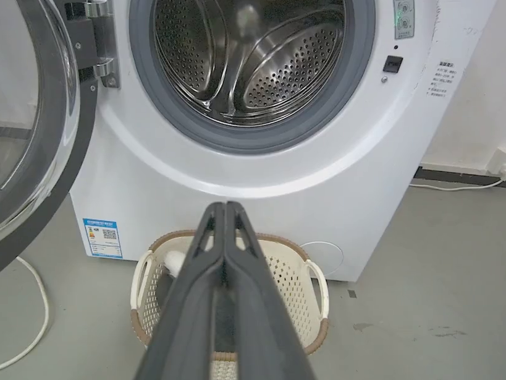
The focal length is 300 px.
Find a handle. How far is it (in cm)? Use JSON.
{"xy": [313, 267], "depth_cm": 52.2}
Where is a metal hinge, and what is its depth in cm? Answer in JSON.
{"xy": [99, 13], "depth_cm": 39.0}
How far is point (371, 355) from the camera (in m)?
0.57
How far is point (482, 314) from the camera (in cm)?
66.3
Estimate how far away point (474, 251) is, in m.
0.83
